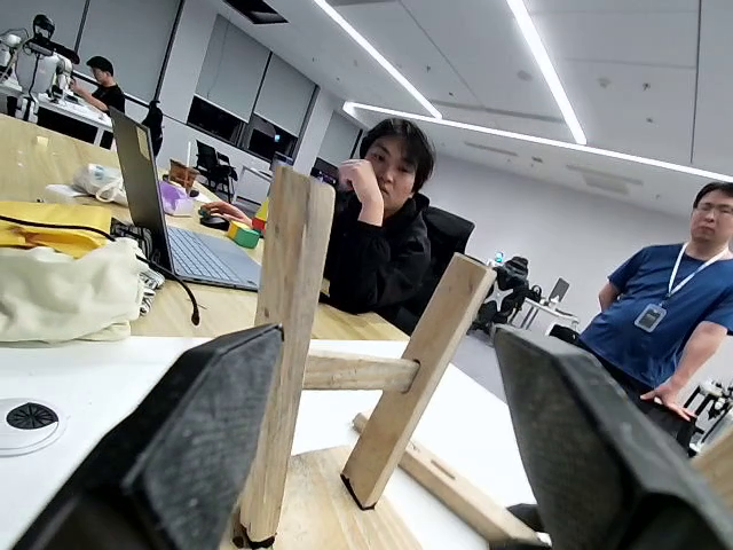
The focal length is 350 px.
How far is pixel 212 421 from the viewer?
6.4cm

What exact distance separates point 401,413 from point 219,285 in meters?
0.476

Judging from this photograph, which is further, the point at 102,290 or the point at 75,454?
the point at 102,290

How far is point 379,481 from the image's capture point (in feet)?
0.892

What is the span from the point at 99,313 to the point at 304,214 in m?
0.333

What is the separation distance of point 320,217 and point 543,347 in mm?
107

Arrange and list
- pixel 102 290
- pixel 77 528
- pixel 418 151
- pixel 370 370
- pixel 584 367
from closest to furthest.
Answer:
pixel 77 528 → pixel 584 367 → pixel 370 370 → pixel 102 290 → pixel 418 151

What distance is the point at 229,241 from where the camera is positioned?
902 millimetres

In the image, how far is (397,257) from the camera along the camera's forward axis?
2.843ft

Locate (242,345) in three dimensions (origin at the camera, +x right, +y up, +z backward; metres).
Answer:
(-0.029, -0.010, -0.074)

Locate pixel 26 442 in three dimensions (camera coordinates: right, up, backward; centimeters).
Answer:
(-24.2, -9.9, -23.6)

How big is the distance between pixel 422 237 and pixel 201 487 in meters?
0.878

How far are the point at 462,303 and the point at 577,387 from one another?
0.586 ft

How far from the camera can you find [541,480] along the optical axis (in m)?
0.071

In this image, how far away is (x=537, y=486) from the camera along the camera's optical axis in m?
0.072

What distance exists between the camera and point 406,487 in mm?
342

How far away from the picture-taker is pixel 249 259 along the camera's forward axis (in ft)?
2.740

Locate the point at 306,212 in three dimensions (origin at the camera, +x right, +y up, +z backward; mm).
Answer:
(-29, 36, -144)

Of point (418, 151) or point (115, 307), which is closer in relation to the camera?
point (115, 307)

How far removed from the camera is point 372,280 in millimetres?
793

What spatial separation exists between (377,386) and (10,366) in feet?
1.014

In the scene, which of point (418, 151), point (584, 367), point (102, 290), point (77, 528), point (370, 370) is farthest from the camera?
point (418, 151)

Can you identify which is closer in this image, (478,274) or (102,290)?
(478,274)
